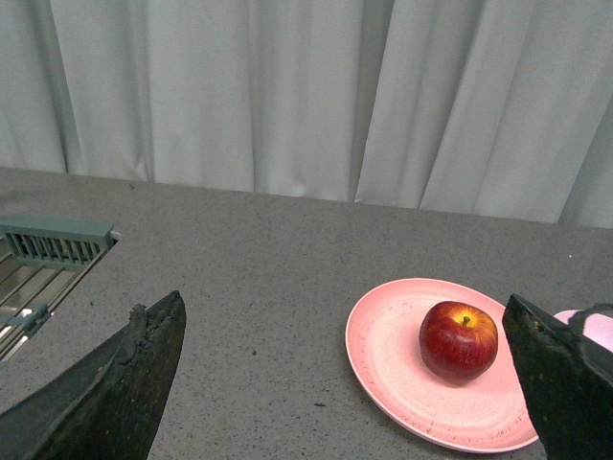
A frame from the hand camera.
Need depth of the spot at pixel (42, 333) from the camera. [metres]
~0.44 metres
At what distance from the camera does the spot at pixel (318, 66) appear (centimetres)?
~62 centimetres
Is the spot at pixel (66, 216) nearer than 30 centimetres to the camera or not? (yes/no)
no
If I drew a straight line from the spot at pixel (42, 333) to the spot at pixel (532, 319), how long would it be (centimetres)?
~52 centimetres
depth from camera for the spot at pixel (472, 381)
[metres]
~0.41 metres
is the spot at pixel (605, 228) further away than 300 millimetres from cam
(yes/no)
yes
